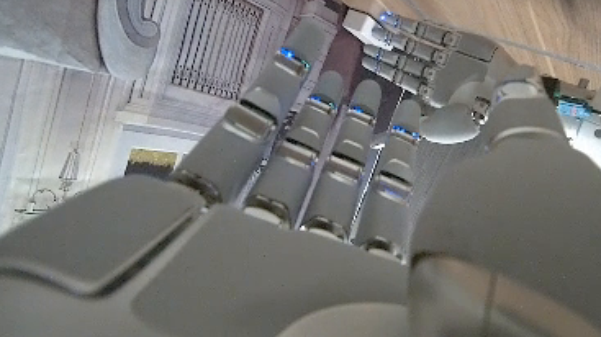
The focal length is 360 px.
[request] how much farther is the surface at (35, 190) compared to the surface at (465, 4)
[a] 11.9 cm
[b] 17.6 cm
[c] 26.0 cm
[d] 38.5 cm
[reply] b
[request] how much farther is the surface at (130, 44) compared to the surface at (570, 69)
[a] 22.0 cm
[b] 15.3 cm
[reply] b
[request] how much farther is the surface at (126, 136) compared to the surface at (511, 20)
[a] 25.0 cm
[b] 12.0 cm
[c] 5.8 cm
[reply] a
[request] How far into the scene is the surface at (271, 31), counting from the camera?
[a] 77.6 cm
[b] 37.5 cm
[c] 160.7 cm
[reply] a
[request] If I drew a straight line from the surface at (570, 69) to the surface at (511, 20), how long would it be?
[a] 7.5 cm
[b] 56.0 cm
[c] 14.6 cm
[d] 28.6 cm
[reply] c
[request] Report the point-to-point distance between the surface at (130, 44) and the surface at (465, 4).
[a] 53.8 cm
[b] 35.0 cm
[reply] a
